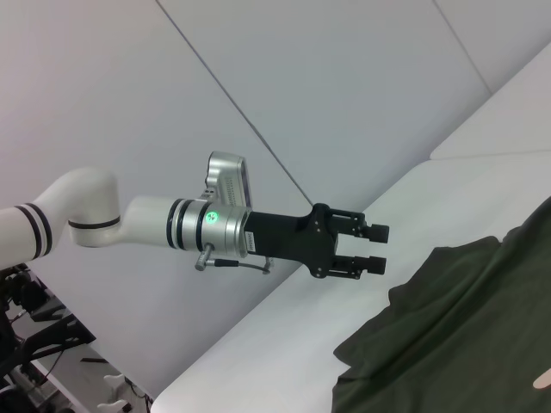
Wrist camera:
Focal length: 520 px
1. quick check: the point at (346, 120) or the shirt at (466, 328) closer to cam?
The shirt at (466, 328) sits closer.
2. camera to the point at (201, 109) distance pls
Report lengths in m.
About 0.839 m from the camera.
3. From the camera's point of view, is the point at (141, 40) more than 0.48 m away? Yes or no?
yes
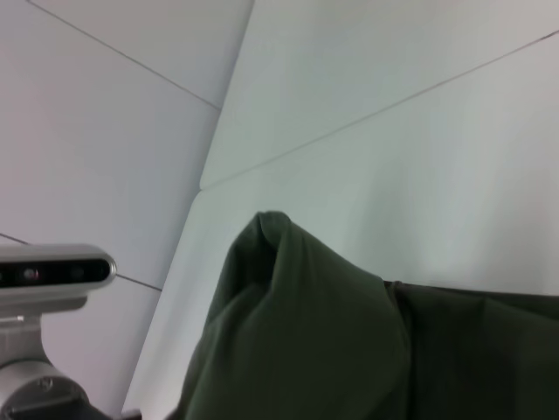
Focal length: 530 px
4. camera to the point at (15, 165) distance pls
Report lengths in m.
About 0.890 m from the camera.
5. From the camera's point of view, is the point at (529, 120) more than 0.2 m away? Yes or no?
yes
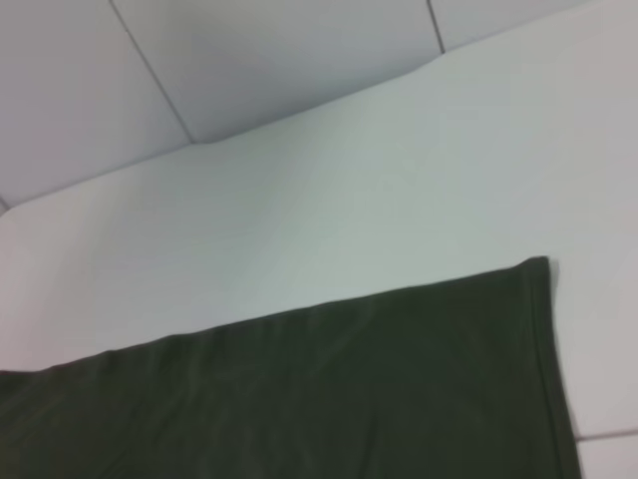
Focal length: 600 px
6. camera to the point at (54, 422) distance pls
Report lengths in m.
About 0.524 m from the camera.
7. From the camera's point of view, is the pale tiled floor at (248, 60) more than 0.49 m away? Yes or no?
yes
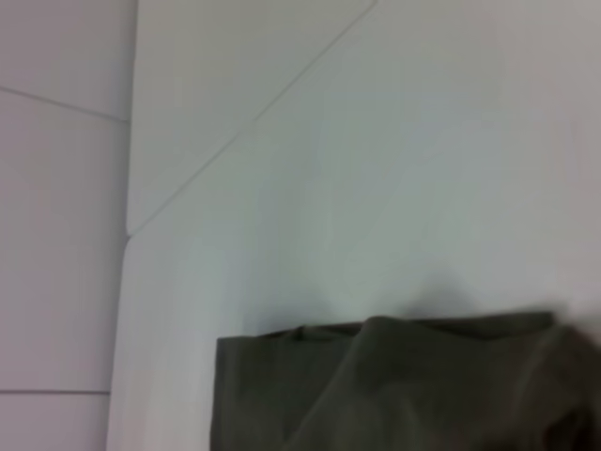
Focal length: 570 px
8. camera to the point at (29, 432) distance pls
Report lengths in m.
About 0.685 m from the camera.
9. From the camera's point of view, is the shirt at (394, 385) more than 0.5 m away? Yes or no?
no
